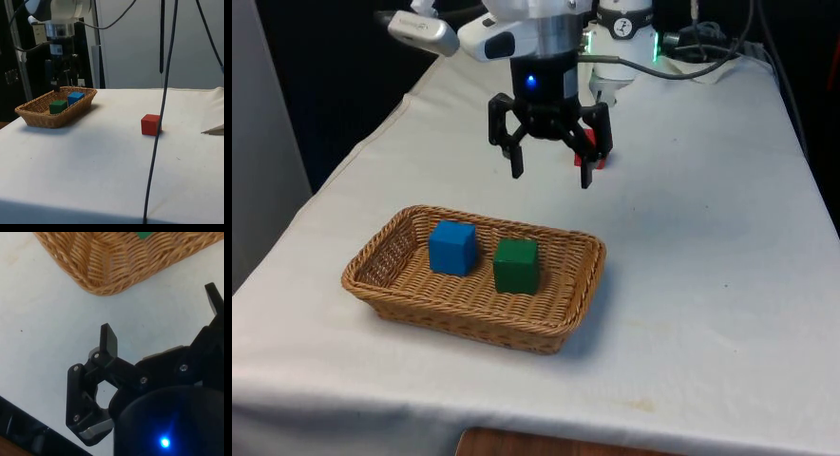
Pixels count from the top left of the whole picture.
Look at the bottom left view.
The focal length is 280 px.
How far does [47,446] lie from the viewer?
5.641ft

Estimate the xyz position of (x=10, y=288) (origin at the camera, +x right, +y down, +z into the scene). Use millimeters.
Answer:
(-140, -77, 397)

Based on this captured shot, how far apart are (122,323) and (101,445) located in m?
0.355

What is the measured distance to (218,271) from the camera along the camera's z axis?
36.0 cm

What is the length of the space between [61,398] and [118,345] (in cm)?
18.3

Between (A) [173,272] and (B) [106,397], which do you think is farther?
(B) [106,397]

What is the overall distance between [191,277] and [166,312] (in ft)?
0.199

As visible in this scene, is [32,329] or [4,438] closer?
[32,329]

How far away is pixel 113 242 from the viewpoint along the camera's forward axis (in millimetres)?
331

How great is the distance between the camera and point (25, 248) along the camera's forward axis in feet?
1.176

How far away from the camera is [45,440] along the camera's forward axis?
1.731 metres

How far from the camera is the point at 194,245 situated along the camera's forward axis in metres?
0.278

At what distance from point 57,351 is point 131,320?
0.456 ft

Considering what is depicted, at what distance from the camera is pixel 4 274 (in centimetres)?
38.3

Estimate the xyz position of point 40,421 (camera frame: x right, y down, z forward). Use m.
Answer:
(-0.152, 0.166, 0.608)

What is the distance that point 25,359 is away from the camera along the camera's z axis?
487 millimetres

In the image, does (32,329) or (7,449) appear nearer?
(32,329)
